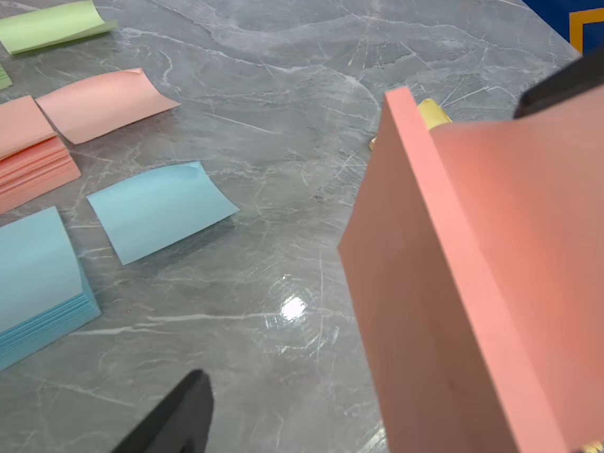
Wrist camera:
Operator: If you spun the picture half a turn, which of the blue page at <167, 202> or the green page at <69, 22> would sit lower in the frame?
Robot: the green page
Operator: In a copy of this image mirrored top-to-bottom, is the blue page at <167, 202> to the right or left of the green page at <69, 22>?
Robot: right
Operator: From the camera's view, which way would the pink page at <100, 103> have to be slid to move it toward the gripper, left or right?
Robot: right
